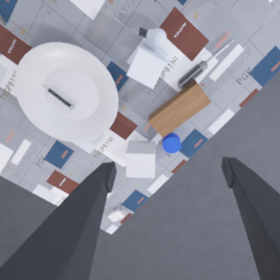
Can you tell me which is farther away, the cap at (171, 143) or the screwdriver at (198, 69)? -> The cap is deeper.
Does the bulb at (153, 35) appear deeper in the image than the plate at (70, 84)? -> No.
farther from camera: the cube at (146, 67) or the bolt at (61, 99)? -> That would be the bolt.
